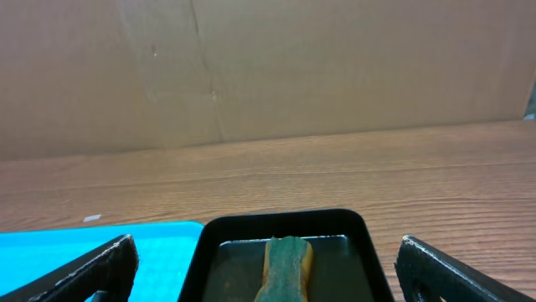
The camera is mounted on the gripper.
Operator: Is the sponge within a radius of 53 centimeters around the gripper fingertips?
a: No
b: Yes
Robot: b
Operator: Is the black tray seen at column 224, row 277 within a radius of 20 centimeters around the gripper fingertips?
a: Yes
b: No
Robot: b
